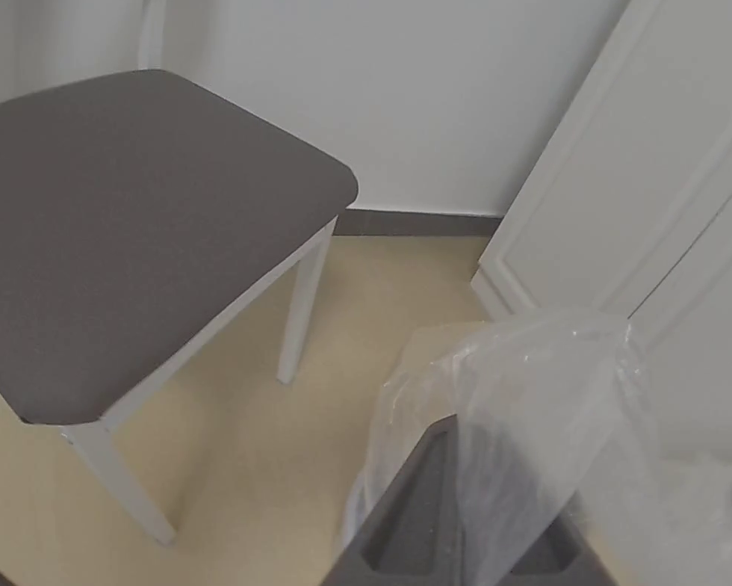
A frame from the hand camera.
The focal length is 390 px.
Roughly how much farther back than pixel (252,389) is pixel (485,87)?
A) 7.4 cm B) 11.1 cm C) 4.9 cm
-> B
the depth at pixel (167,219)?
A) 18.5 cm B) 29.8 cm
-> B
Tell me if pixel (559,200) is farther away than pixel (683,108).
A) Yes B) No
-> A
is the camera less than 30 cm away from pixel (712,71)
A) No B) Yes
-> A
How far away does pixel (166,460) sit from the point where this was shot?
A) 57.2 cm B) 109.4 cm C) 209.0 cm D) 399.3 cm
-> A
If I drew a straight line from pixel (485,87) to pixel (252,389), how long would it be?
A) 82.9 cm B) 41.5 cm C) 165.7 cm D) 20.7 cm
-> A
